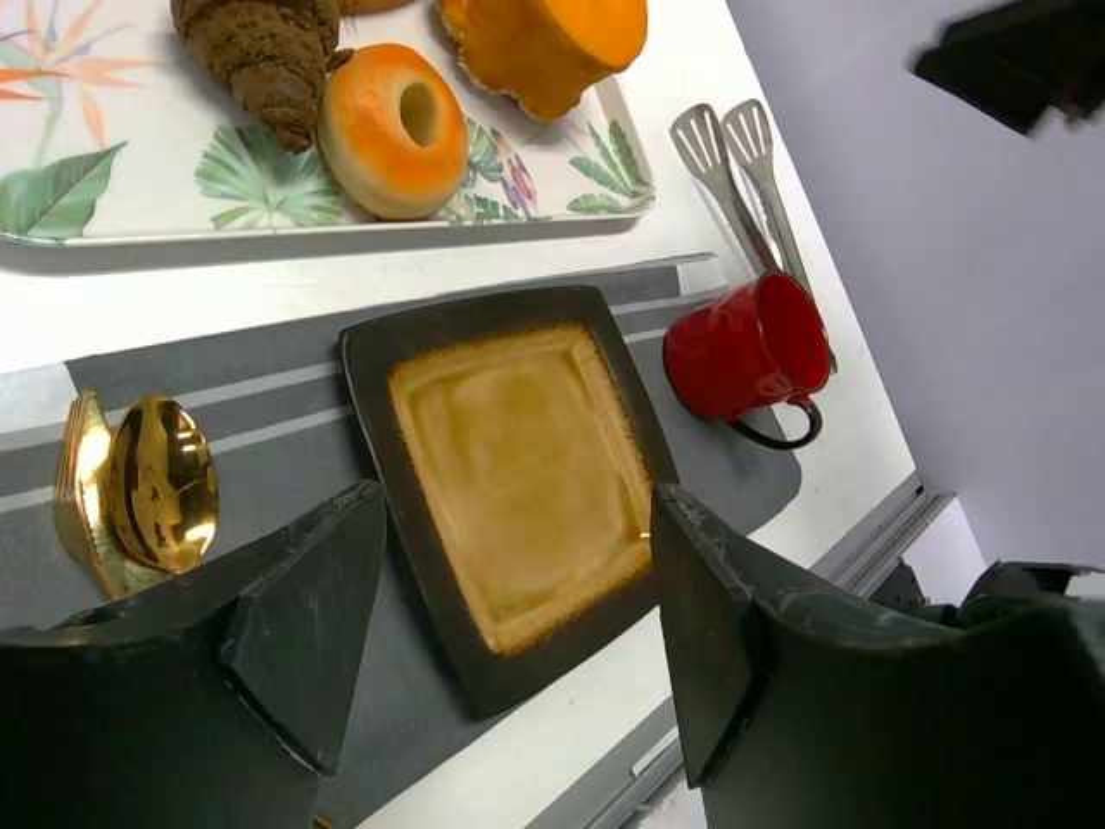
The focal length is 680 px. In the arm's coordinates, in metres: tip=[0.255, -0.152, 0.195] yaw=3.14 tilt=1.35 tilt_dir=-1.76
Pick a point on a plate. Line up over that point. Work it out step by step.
Plate: at (370, 372)
Spot straight below the gripper: (253, 591)
Error right in the image ≈ 0.030 m
Error up in the image ≈ 0.102 m
Image right, in the arm's axes = (cos(yaw), sin(yaw)) = (cos(3.14), sin(3.14)) = (-1.000, 0.002)
Image up, in the arm's axes = (-sin(yaw), cos(yaw)) = (-0.002, -1.000)
Move = error right × image right + error up × image up = 0.030 × (-1.000, 0.002) + 0.102 × (-0.002, -1.000) = (-0.030, -0.102) m
Goal = tip + move = (0.255, -0.152) + (-0.030, -0.102) = (0.225, -0.254) m
Length of the move = √((-0.030)² + (-0.102)²) = 0.106 m
Already lined up (within 0.02 m)? 0.106 ≥ 0.02, so no
